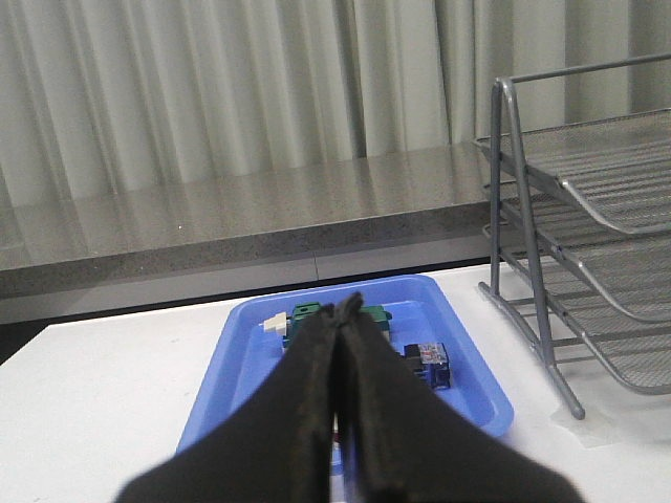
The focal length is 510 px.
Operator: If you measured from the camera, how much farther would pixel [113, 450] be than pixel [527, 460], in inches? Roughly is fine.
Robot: 16 inches.
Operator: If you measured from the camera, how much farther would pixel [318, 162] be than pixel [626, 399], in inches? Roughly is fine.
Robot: 36 inches.
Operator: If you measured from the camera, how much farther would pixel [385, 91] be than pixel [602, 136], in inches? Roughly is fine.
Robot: 25 inches.
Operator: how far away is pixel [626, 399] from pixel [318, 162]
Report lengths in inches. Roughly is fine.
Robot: 40 inches.
